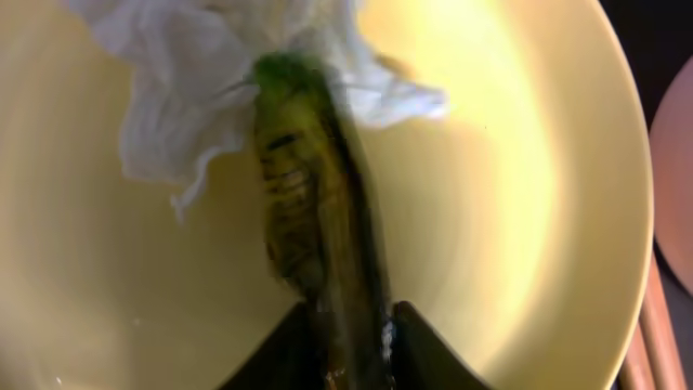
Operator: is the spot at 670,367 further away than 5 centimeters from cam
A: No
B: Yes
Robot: B: Yes
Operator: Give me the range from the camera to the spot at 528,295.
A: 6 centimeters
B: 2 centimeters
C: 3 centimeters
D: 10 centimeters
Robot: D: 10 centimeters
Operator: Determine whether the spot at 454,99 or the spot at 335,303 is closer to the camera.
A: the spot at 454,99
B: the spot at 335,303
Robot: B: the spot at 335,303
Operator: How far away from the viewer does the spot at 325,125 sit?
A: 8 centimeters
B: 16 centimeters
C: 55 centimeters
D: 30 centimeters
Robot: A: 8 centimeters
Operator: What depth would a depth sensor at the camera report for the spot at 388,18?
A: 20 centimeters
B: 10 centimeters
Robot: B: 10 centimeters
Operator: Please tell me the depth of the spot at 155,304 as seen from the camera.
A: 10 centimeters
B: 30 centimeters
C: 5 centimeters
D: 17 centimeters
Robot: A: 10 centimeters
